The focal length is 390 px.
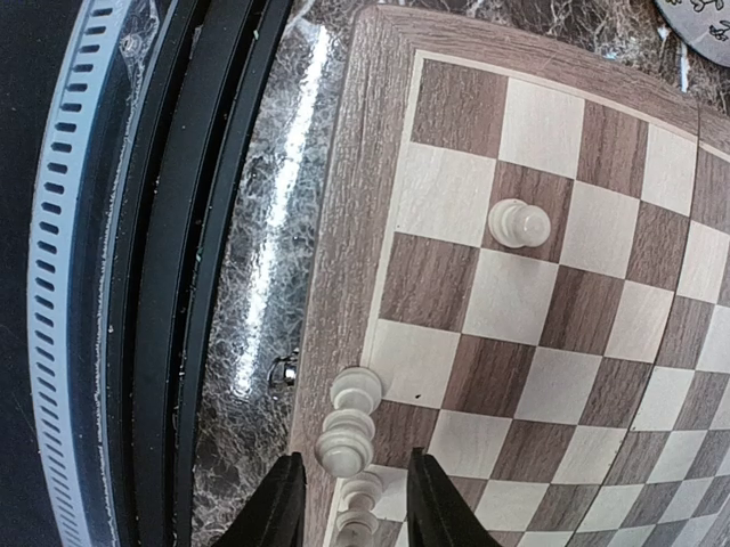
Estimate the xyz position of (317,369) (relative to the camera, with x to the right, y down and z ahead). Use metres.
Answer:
(-0.013, 0.035, 0.140)

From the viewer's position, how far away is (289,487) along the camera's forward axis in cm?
7.8

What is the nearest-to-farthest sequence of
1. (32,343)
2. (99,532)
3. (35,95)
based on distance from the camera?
1. (35,95)
2. (32,343)
3. (99,532)

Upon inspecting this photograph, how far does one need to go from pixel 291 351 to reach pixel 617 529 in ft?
0.631

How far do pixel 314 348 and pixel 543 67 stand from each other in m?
0.130

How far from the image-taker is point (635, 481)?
0.135m

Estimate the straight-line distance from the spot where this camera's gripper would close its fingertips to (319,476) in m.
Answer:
0.065

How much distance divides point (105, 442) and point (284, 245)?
0.165 meters

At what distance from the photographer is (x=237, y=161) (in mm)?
154

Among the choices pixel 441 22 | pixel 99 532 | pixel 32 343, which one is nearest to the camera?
pixel 441 22

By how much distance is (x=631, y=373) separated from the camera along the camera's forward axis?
0.417ft

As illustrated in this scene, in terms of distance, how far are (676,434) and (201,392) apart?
23.1cm

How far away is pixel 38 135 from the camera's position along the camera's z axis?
15.8cm

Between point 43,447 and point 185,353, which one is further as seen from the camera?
point 43,447

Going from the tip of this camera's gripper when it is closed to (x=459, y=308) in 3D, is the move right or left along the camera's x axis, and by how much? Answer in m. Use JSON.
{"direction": "right", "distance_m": 0.036}

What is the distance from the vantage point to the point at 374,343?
0.136 meters

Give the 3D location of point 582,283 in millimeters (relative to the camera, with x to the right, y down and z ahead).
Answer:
(82, 3, 124)

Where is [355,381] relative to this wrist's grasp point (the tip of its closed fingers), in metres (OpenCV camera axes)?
(0.000, -0.015, 0.038)

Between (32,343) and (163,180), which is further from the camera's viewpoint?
(32,343)

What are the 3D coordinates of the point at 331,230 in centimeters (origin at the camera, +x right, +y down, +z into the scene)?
(-0.8, -1.5, 13.1)

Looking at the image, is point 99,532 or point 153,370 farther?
point 99,532

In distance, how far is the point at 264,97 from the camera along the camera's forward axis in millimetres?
149

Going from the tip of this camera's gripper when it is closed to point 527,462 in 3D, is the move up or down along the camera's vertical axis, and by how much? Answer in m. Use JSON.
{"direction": "down", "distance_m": 0.025}

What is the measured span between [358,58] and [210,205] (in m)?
0.089

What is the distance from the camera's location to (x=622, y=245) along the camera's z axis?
12.0 cm

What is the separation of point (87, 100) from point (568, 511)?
307mm

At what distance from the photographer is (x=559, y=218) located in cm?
12.2
